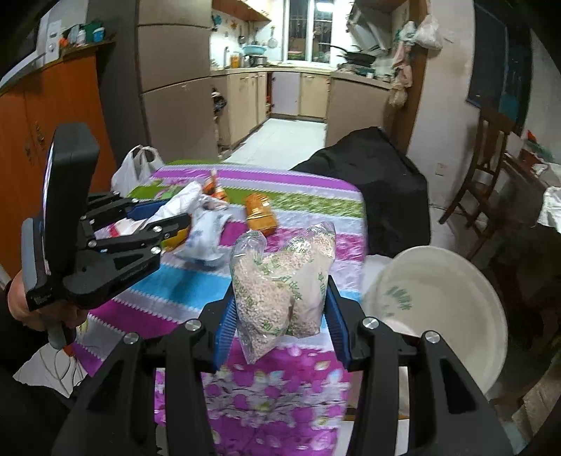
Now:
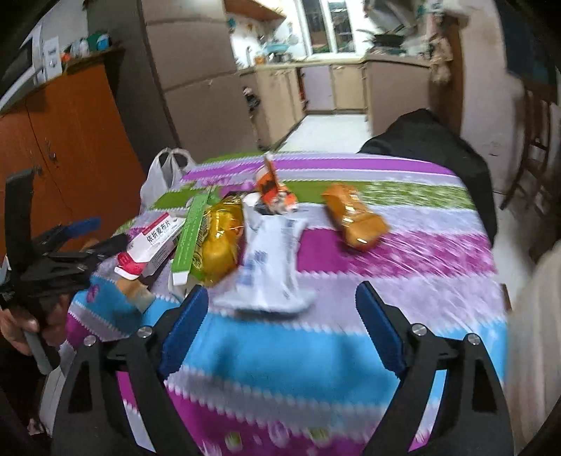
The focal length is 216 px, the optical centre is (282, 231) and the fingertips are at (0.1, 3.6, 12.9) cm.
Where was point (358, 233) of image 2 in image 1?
[256, 226]
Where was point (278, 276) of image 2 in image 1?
[207, 244]
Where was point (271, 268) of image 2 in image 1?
[203, 240]
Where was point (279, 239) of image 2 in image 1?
[210, 225]
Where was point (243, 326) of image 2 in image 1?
[186, 272]
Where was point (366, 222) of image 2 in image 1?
[262, 220]
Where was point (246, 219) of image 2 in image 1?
[193, 212]
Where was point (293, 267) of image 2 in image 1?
[217, 242]
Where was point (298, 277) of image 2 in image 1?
[219, 248]
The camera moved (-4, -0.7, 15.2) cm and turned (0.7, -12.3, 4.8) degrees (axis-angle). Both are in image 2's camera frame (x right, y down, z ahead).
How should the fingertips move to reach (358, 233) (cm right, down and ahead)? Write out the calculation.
In image 1: (256, 226)
Lens distortion: too large to triangulate
Depth by eye: about 19.1 cm
Right of the camera: about 7.0 cm
Down from the camera: about 0.2 cm
From the fingertips = (right, down, depth) - fingertips = (7.0, 0.2, 19.1) - (0.1, 3.6, 12.9) = (6.9, -3.4, 6.2) cm
If I closed now, would that point be between the fingertips? no
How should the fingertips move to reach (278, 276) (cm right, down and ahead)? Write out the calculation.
In image 1: (207, 244)
Lens distortion: small
Corrected for the turn = (207, 244) rotated by (-0.7, 12.3, -4.8) degrees = (257, 250)
Parallax in y = 250 - 276 = -26 px
Pixels from centre = 250 - 231 = 19 px
Depth = (focal length * move down - pixels from centre * move ahead) / parallax = (216 * (-0.7) - 19 * 15.2) / (-26) = (-151.2 - 288.8) / (-26) = -440 / (-26) = 16.9 cm
Right of the camera = (x - centre x) * depth / focal length = (278 - 282) * 16.9 / 216 = -0.3 cm
Down from the camera = (y - centre y) * depth / focal length = (276 - 231) * 16.9 / 216 = 3.5 cm
From the fingertips = (right, down, depth) - fingertips = (-0.3, 3.5, 16.9) - (0.1, 3.6, 12.9) = (-0.4, -0.1, 4.0) cm
If I closed now, would that point be between the fingertips? no
